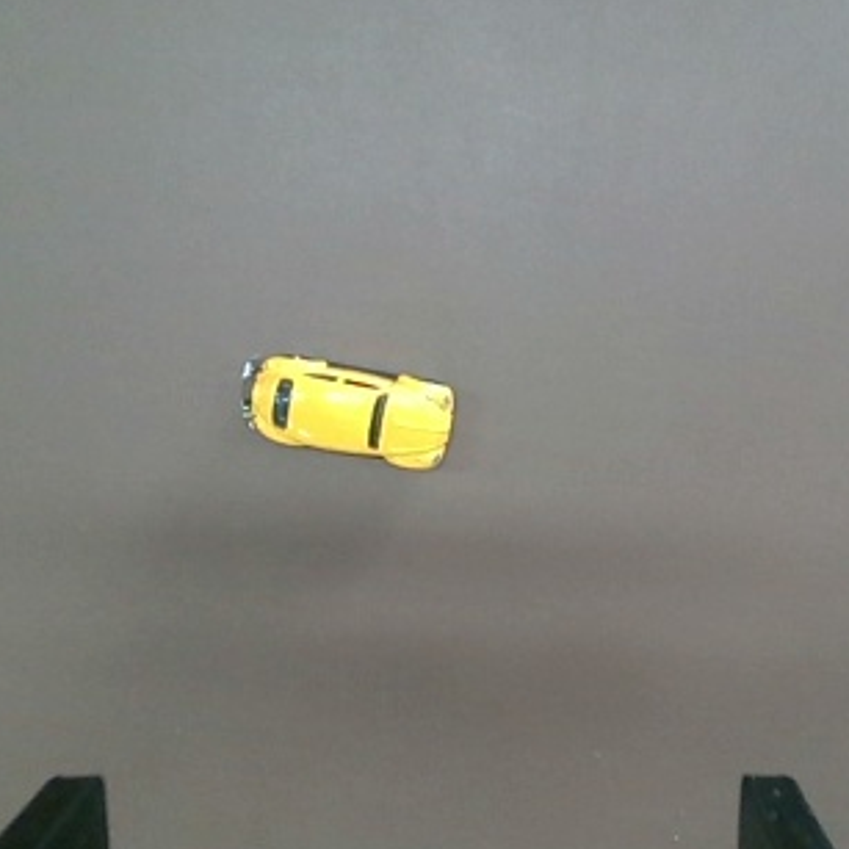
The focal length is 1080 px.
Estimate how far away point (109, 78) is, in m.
0.556
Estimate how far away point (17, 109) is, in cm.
55.6
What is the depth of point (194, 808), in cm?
60.9
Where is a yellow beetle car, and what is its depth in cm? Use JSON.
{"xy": [300, 402], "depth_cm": 54.8}
